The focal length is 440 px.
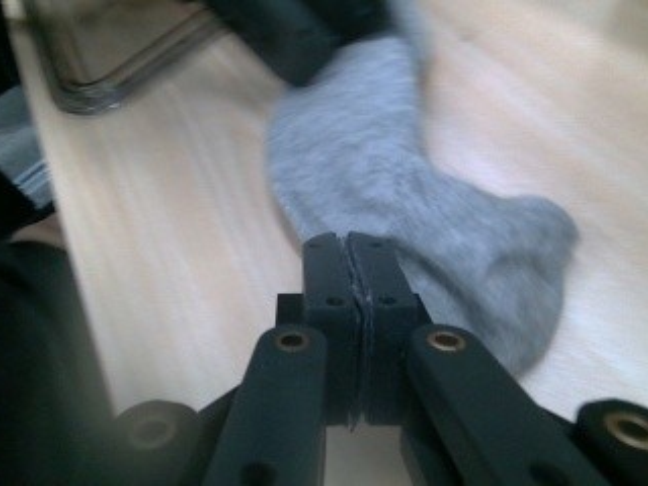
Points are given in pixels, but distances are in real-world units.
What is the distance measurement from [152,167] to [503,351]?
0.130 m

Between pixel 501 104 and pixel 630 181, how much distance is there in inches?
1.55

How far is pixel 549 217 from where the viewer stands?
0.091 metres

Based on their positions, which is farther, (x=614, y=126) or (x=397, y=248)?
(x=614, y=126)

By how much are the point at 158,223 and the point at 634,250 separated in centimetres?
13.3

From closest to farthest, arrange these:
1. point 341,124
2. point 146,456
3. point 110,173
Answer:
point 146,456, point 341,124, point 110,173

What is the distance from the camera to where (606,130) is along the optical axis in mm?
117

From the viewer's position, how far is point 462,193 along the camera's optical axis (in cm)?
9.4

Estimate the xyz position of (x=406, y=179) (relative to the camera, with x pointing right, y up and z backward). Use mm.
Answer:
(18, 14, -98)

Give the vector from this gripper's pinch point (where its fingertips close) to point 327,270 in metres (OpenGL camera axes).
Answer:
(-0.003, 0.003, 0.029)

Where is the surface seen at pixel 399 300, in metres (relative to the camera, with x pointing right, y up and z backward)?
(0.012, -0.010, -0.074)

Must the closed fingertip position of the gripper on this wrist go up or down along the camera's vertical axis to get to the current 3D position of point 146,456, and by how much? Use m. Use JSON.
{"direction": "down", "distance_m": 0.016}

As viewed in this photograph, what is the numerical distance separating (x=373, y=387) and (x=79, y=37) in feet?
0.724

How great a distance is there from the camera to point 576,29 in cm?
13.3

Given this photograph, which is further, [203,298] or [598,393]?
[203,298]

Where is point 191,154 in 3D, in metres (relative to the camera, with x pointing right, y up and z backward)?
(-0.047, 0.031, -0.154)

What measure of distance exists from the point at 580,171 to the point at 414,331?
7.4 cm

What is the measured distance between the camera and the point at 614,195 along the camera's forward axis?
0.359ft

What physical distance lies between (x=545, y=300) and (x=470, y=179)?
0.151 feet

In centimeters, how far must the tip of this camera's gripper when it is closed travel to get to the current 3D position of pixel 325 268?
2.8

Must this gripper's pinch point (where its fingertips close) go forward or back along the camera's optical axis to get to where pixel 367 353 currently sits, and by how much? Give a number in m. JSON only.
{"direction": "back", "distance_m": 0.037}

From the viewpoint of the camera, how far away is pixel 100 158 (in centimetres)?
16.7

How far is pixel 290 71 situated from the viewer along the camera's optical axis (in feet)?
0.417

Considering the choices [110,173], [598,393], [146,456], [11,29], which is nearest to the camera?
[146,456]

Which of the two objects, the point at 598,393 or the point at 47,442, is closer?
the point at 598,393

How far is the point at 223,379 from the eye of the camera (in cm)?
11.6

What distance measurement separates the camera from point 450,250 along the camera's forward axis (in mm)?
88
